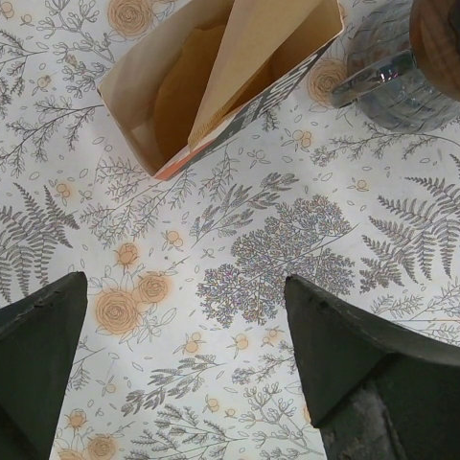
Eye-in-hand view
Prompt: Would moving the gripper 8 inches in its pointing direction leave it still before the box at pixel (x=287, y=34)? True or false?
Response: false

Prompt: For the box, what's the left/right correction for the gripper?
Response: 1.9 inches right

